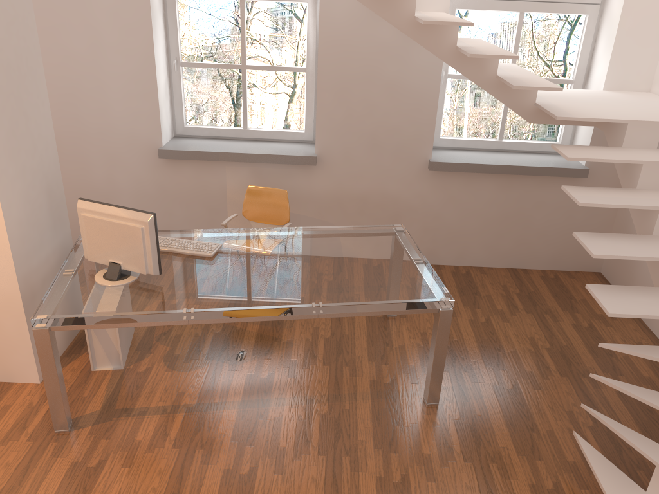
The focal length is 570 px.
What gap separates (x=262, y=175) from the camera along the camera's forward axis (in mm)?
4955

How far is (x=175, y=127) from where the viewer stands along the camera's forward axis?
5148mm

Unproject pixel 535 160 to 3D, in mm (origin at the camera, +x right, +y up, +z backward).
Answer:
(1780, 749, -4941)

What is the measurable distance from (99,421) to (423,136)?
10.6 ft

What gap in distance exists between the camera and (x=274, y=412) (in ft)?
11.2

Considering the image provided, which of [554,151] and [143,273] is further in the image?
[554,151]

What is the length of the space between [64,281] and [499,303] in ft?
10.6

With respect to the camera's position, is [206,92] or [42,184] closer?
[42,184]

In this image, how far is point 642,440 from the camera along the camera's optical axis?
279cm

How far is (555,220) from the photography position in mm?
5065

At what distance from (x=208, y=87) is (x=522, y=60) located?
3.63 meters

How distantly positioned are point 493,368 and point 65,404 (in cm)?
268

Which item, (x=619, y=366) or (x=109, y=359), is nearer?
(x=109, y=359)

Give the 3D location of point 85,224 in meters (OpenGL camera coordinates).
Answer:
(-1.38, 0.13, -3.24)

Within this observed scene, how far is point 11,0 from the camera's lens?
10.0 feet

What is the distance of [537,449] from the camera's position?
3.22m

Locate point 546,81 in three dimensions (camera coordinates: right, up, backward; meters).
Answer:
(1.41, 1.08, -3.72)

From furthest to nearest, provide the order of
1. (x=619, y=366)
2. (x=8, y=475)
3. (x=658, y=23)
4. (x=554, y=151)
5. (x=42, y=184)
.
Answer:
1. (x=554, y=151)
2. (x=658, y=23)
3. (x=619, y=366)
4. (x=42, y=184)
5. (x=8, y=475)

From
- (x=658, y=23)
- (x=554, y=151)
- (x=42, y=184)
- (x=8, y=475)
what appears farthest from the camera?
(x=554, y=151)

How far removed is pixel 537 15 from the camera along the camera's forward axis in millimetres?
6293

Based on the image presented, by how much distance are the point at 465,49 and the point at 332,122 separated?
54.9 inches

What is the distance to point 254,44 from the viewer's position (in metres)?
6.49

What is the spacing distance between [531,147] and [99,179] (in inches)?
151
